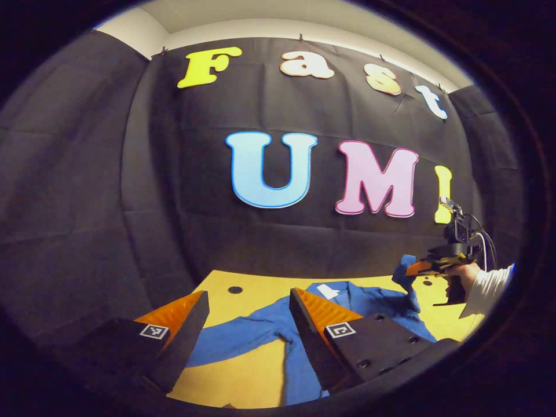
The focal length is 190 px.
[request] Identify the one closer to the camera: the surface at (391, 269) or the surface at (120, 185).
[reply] The surface at (120, 185) is in front.
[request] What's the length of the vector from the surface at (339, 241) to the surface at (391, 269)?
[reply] 34.2 cm
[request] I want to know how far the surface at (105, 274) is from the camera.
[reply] Roughly 41.1 cm from the viewpoint.
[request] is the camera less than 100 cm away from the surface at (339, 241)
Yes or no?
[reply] yes
